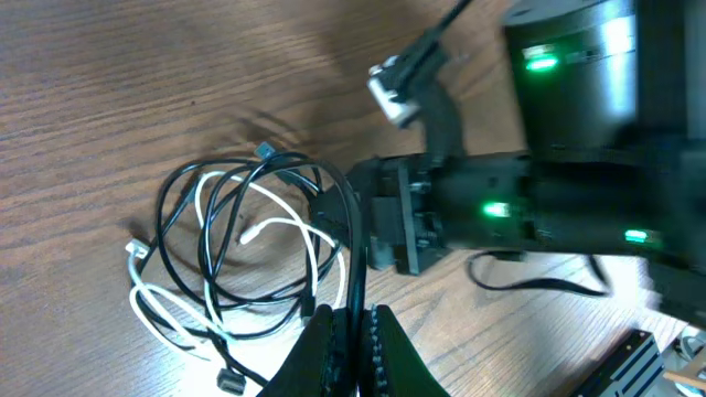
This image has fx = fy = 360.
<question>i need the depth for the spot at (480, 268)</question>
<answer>0.400 metres.</answer>
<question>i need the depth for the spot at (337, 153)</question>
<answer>0.343 metres.</answer>
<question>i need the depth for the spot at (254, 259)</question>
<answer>0.308 metres.</answer>
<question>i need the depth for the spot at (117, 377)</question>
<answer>0.264 metres.</answer>
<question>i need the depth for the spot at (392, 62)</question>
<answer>0.222 metres.</answer>
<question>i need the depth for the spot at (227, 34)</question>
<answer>0.311 metres.</answer>
